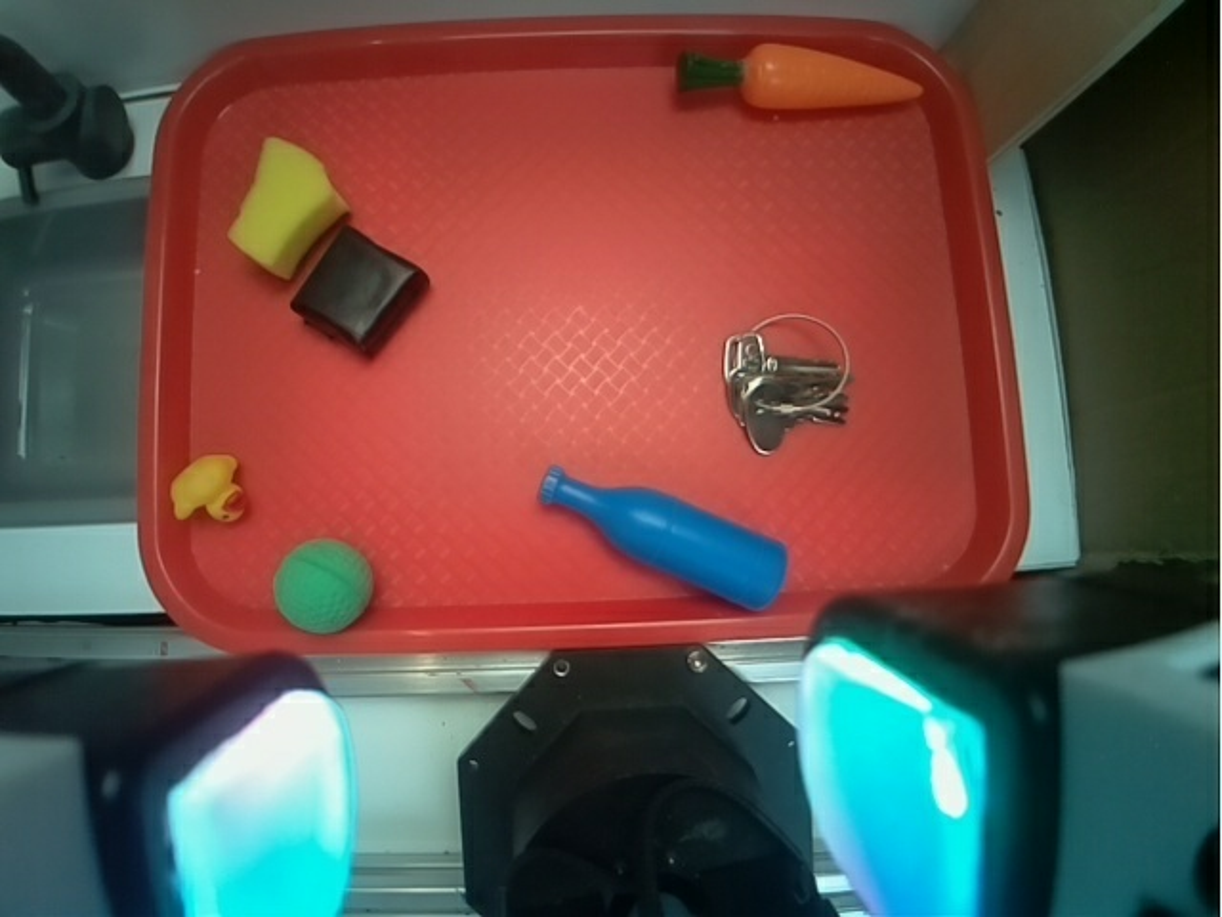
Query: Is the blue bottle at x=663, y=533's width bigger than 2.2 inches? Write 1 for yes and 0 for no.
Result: 0
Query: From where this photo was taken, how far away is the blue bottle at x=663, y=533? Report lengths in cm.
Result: 27.2 centimeters
